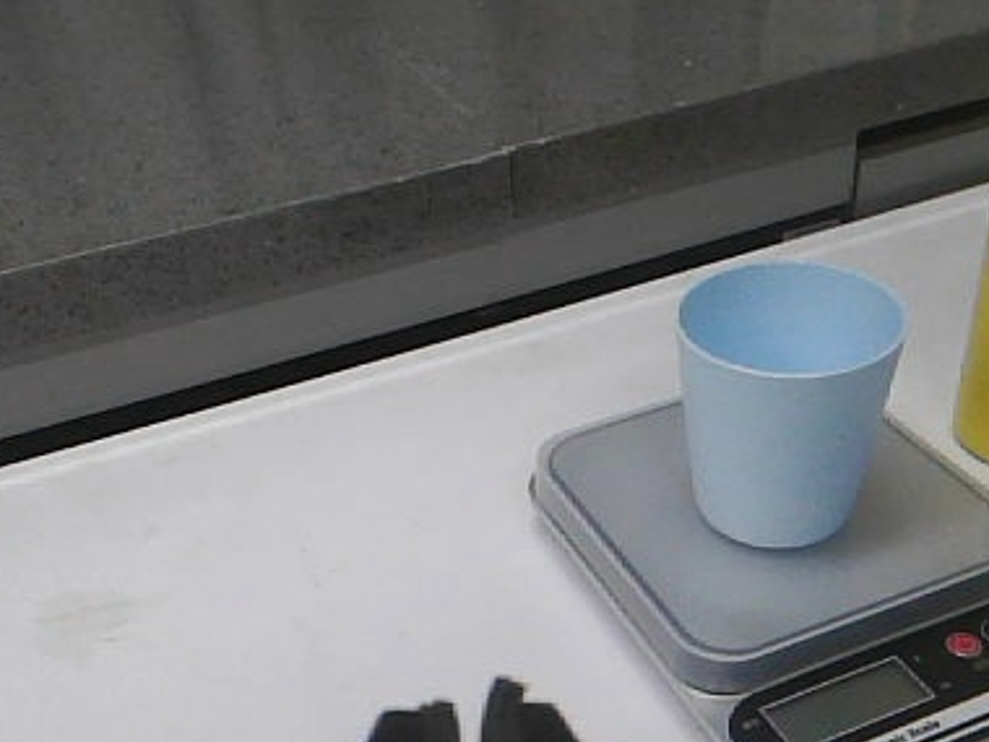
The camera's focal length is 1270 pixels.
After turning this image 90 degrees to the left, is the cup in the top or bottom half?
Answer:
Top.
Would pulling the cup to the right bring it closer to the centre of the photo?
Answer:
No.
